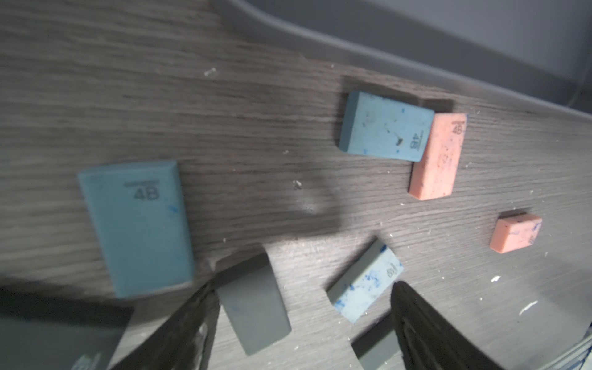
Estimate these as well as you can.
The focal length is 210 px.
Should you shift left or right to be lined up with the grey eraser at (253, 307)?
Answer: left
i need the depth for the grey eraser at (253, 307)
[millimetres]
Answer: approximately 95mm
